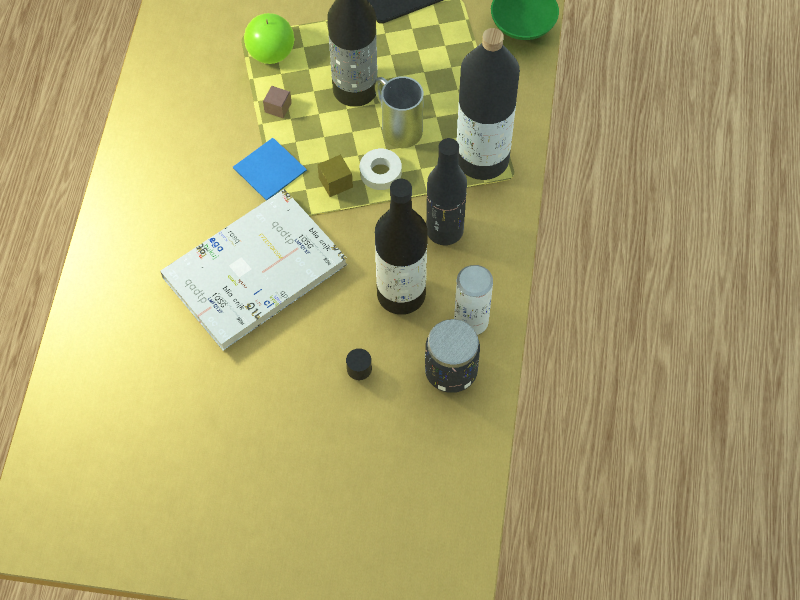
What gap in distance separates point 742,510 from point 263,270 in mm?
1161

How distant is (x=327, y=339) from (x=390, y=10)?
0.637 metres

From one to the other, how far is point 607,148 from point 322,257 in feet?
3.884

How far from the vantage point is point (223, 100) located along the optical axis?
2.382m

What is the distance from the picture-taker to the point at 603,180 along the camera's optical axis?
3160 mm

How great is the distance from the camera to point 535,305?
3.012 metres

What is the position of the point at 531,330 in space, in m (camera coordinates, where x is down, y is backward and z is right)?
(0.064, -2.984, 0.276)

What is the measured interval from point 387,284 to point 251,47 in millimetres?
521

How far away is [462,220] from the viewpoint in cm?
220.9

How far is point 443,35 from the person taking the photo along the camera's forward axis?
2.442 meters

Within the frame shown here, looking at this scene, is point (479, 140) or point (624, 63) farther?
point (624, 63)

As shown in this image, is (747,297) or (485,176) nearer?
(485,176)

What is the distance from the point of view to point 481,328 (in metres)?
2.154

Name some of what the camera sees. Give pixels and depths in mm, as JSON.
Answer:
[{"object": "cap", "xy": [359, 364], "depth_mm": 2115}, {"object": "block", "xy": [335, 175], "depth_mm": 2258}]

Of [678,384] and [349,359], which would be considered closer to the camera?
[349,359]

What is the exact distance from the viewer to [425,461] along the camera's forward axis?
207.5cm

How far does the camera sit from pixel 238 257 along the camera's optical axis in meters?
2.210

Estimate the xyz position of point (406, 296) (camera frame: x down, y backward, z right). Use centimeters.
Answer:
(-0.5, -213.9, 1.0)
